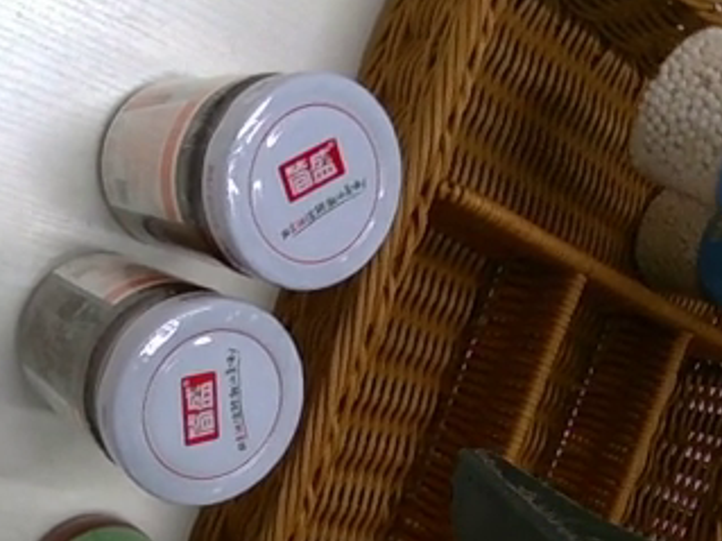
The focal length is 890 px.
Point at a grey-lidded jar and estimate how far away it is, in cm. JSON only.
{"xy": [265, 173], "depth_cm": 24.2}
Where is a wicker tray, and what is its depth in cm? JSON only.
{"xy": [499, 327], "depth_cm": 39.1}
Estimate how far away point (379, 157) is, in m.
0.259
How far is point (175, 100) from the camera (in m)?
0.275
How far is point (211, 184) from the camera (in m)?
0.241
